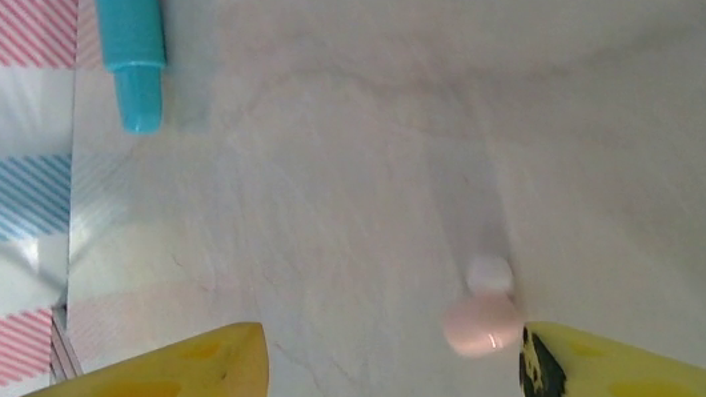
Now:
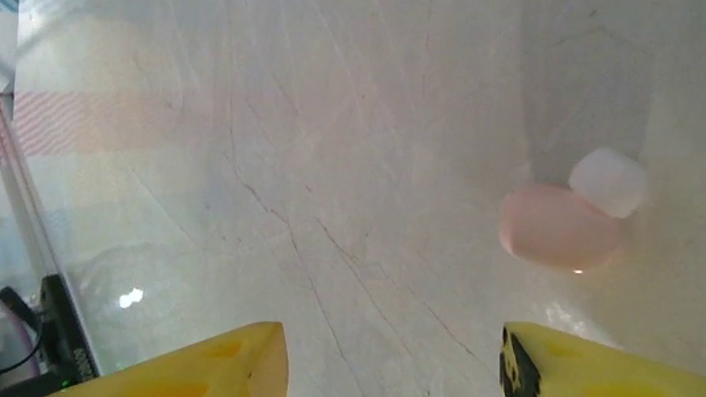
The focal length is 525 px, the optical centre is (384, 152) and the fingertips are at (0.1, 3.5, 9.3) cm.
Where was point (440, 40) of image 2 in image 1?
[384, 210]
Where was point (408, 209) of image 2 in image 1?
[390, 337]
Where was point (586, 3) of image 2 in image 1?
[461, 173]
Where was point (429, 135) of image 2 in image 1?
[392, 277]
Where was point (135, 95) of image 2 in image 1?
[175, 286]
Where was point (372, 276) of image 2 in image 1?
out of view
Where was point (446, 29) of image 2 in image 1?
[387, 202]
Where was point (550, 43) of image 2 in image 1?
[448, 201]
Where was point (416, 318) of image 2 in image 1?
out of view
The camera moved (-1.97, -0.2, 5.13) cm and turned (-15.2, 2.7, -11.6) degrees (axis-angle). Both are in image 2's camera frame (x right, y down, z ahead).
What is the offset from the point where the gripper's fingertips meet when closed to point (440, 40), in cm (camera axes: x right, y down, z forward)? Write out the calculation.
In image 1: (384, 210)
Lens distortion: small
Without the rotation = (384, 210) rotated by (15.2, -2.7, 11.6) degrees = (362, 67)
Parallax in x = 362 - 440 = -78 px
Pixels from centre = 362 - 384 = -22 px
Depth = (focal length * move right - pixels from centre * move ahead) / parallax = (525 * (-1.97) - (-22) * 5.13) / (-78) = (-1034.25 - (-112.86)) / (-78) = -921.39 / (-78) = 11.8 cm
Right of the camera = (x - centre x) * depth / focal length = (440 - 384) * 11.8 / 525 = 1.3 cm
Down from the camera = (y - centre y) * depth / focal length = (40 - 152) * 11.8 / 525 = -2.5 cm
From the fingertips = (right, down, depth) - fingertips = (1.3, -2.5, 11.8) - (0.1, 3.5, 9.3) = (1.2, -6.0, 2.5) cm
Between the fingers? no
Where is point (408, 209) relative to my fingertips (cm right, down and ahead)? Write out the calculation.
In image 1: (390, 337)
Lens distortion: small
Without the rotation = (390, 337) rotated by (15.2, -2.7, 11.6) degrees = (344, 187)
Parallax in x = 344 - 408 = -64 px
Pixels from centre = 344 - 384 = -40 px
Depth = (focal length * move right - pixels from centre * move ahead) / parallax = (525 * (-1.97) - (-40) * 5.13) / (-64) = (-1034.25 - (-205.2)) / (-64) = -829.05 / (-64) = 13.0 cm
Right of the camera = (x - centre x) * depth / focal length = (408 - 384) * 13.0 / 525 = 0.6 cm
Down from the camera = (y - centre y) * depth / focal length = (209 - 152) * 13.0 / 525 = 1.4 cm
From the fingertips = (right, down, depth) - fingertips = (0.6, 1.4, 13.0) - (0.1, 3.5, 9.3) = (0.5, -2.1, 3.7) cm
Between the fingers? no
